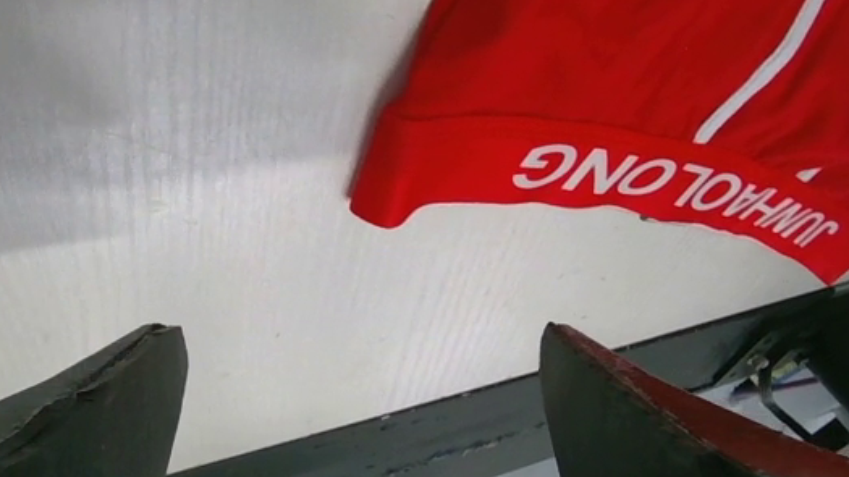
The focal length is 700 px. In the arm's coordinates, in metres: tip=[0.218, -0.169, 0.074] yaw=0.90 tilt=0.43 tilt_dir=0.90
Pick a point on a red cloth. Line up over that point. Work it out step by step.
Red cloth: pixel (731, 42)
Spot straight below the gripper: (272, 178)
Error right in the picture ≈ 0.131 m
Error up in the picture ≈ 0.015 m
Picture right, in the arm's axes = (cos(yaw), sin(yaw)) = (cos(0.90), sin(0.90)) = (0.622, 0.783)
Picture up, in the arm's axes = (-sin(yaw), cos(yaw)) = (-0.783, 0.622)
Move = error right × picture right + error up × picture up = 0.131 × (0.622, 0.783) + 0.015 × (-0.783, 0.622) = (0.070, 0.112) m
New position = tip + move = (0.218, -0.169) + (0.070, 0.112) = (0.288, -0.057) m
Length of the move = √(0.070² + 0.112²) = 0.132 m
Lined up to begin with (within 0.02 m)? 0.132 ≥ 0.02, so no
